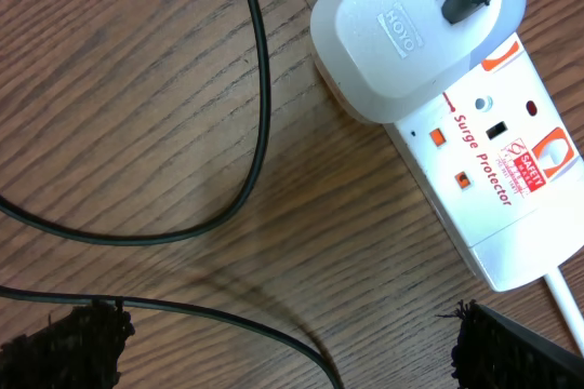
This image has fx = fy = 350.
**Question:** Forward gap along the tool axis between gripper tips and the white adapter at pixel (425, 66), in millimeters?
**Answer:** About 47 millimeters.

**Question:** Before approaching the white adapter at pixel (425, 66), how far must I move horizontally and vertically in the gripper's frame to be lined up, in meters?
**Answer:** Right by 0.042 meters / up by 0.062 meters.

